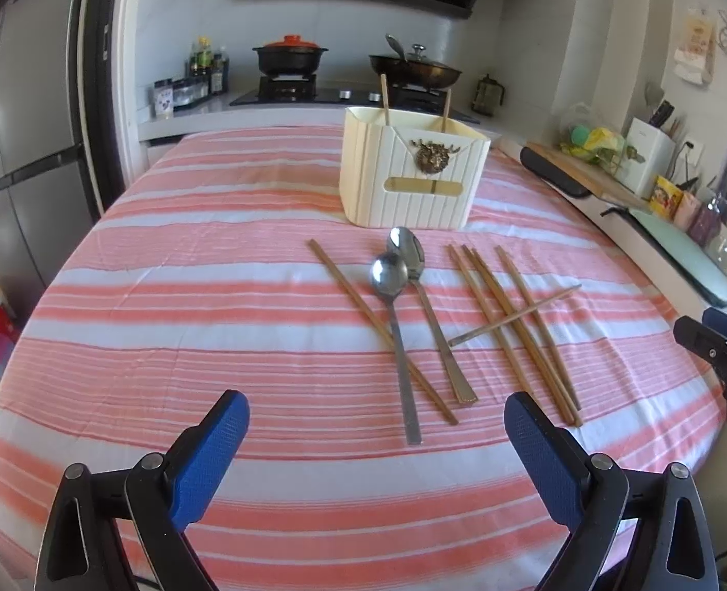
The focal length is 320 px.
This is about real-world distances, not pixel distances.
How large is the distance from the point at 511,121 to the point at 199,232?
1.221m

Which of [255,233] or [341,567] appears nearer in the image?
[341,567]

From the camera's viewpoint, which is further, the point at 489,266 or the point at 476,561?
the point at 489,266

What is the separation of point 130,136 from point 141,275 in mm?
631

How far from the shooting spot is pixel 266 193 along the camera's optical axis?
411mm

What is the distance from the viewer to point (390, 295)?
0.926ft

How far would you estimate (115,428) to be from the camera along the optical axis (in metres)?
0.154

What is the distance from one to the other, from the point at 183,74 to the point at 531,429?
1.322 meters

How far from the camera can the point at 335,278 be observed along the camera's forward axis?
0.971ft

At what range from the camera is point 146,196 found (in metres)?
0.393

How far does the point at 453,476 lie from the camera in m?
0.167

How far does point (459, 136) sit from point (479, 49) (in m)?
1.251

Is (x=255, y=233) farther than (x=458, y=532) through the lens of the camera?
Yes

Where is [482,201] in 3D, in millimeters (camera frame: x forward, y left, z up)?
(481, -194, 155)

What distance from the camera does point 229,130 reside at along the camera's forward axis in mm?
679

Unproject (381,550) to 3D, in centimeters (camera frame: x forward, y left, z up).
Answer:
(12.9, -0.8, -13.5)

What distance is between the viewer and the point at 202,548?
0.374ft
